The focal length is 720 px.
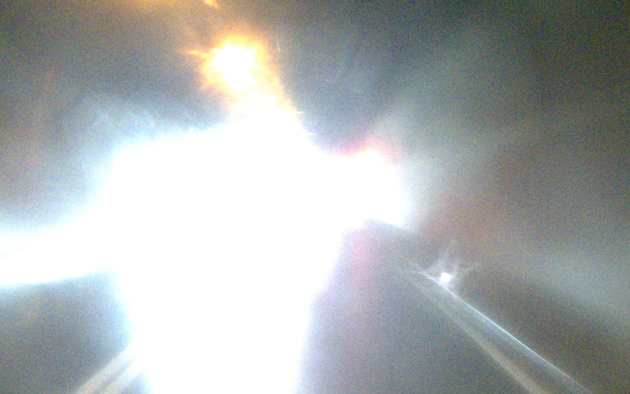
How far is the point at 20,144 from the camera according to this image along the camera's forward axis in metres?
17.2

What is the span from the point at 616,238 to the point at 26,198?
1380 centimetres

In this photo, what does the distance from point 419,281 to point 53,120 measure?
11549 mm

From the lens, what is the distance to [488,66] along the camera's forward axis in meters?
13.5

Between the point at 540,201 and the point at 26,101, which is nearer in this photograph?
the point at 540,201

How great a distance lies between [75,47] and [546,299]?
1244 cm

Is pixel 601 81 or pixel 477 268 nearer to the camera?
pixel 601 81

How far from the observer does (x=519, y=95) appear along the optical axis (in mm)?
11720

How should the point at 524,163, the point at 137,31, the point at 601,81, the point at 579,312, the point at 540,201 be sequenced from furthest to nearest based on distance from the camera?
1. the point at 137,31
2. the point at 524,163
3. the point at 540,201
4. the point at 601,81
5. the point at 579,312

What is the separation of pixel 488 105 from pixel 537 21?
3701 millimetres

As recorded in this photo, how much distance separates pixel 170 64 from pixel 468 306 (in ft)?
44.5

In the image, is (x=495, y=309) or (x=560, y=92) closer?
(x=495, y=309)

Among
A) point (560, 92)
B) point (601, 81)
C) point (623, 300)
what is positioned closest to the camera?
point (623, 300)

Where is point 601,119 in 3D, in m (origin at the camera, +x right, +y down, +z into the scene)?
(3.51, -0.90, 8.75)

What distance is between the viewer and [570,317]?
8043mm

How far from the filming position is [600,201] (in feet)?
29.1

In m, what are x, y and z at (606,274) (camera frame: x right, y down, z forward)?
(3.36, 0.84, 8.24)

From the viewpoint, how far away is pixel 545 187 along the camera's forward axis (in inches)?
429

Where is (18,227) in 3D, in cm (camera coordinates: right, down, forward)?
(-681, 66, 1674)

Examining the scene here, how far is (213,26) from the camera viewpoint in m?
15.7

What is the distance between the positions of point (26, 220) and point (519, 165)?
12.1 metres

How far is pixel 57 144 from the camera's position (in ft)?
64.5

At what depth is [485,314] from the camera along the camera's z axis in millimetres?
8285
